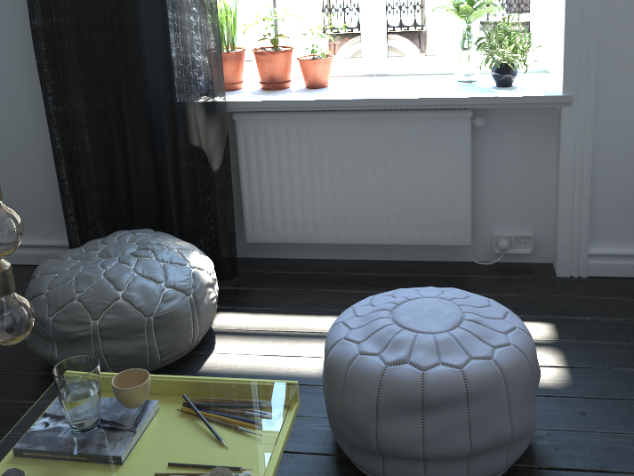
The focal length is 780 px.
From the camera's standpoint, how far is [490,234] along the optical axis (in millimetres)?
3397

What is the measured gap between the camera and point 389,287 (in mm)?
3267

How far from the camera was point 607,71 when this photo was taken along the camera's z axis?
2944 millimetres

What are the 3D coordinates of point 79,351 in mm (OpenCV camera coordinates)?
(-775, 368, 2627)

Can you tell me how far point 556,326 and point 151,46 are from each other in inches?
74.1

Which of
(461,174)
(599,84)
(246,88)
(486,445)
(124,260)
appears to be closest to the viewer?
(486,445)

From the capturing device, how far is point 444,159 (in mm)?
3212

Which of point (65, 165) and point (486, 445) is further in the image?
point (65, 165)

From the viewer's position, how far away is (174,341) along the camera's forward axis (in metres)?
2.71

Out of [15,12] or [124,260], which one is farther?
[15,12]

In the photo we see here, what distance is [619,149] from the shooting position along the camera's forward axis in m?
3.05

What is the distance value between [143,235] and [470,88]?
1442mm

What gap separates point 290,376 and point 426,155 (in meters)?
1.11

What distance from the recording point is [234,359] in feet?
9.22

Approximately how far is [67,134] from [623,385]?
7.73 feet

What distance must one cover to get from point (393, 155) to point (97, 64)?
1.27 m

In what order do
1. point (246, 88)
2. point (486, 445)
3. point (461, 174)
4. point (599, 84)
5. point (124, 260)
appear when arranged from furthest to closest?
point (246, 88) > point (461, 174) > point (599, 84) > point (124, 260) > point (486, 445)

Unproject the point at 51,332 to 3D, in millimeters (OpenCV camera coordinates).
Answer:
(-875, 307, 2643)

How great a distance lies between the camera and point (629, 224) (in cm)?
316

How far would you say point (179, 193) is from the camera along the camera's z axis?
331 cm

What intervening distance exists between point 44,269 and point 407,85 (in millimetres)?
1636

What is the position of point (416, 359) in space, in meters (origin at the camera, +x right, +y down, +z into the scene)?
(0.25, 0.31, 2.04)

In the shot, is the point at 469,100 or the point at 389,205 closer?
the point at 469,100
